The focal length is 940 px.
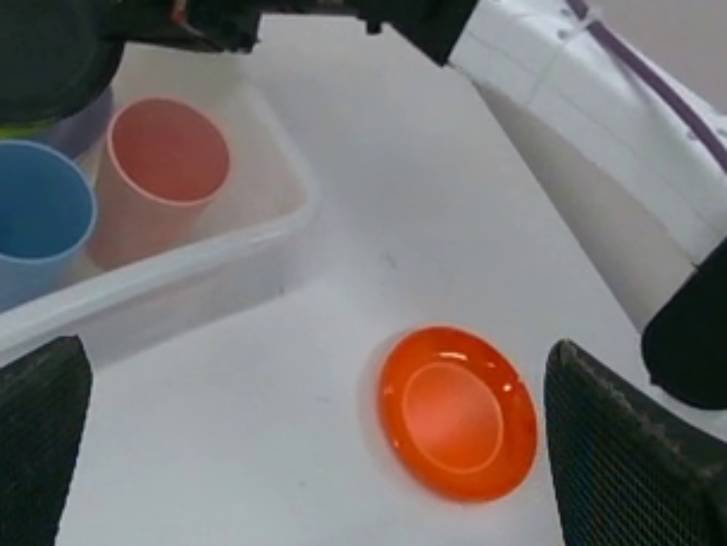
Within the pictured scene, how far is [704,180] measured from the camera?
0.468 meters

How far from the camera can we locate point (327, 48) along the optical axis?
0.944 meters

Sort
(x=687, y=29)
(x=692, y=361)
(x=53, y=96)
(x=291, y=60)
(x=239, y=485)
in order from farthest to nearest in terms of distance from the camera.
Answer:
1. (x=291, y=60)
2. (x=687, y=29)
3. (x=239, y=485)
4. (x=53, y=96)
5. (x=692, y=361)

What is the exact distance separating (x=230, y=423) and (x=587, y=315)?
40.0cm

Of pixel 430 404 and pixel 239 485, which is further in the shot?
pixel 430 404

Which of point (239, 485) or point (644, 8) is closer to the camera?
point (239, 485)

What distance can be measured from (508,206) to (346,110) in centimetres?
19.1

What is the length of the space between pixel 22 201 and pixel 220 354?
196mm

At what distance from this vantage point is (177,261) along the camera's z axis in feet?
1.933

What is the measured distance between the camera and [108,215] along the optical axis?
0.637 metres

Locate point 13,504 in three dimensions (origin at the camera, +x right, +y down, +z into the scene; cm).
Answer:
(-4.4, 2.9, 11.6)

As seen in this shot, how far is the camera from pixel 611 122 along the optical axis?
0.485m

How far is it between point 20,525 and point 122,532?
0.531m

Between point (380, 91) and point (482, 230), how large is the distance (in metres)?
0.176

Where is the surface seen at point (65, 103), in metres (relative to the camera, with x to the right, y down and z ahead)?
(-0.203, -0.115, 0.631)

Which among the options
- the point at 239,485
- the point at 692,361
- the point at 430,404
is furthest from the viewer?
the point at 430,404

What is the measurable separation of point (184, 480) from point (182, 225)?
0.179m

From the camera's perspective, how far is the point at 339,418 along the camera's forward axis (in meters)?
0.739

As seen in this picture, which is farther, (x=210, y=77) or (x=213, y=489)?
(x=210, y=77)

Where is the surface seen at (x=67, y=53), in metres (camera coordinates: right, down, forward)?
(-0.205, -0.152, 0.641)

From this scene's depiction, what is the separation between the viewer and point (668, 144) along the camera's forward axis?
0.472 m

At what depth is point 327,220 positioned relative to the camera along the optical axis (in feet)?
2.732

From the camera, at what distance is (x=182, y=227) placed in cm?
63.9
